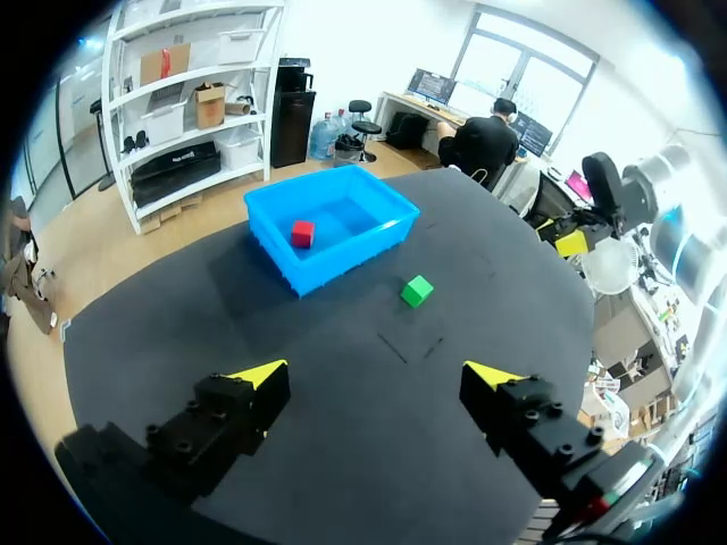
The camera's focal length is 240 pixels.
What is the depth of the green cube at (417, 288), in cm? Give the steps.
Physical size ≈ 4.3 cm
Opposite edges: (404, 302), (426, 280)
Size in pixels = sqrt((426 - 404)^2 + (302 - 280)^2) = 31 px
Distance = focal length * physical size / size in pixels = 240 * 4.3 / 31 = 33.3 cm
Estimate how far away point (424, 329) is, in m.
0.319
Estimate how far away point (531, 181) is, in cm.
225.6
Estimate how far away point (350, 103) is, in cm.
185.6
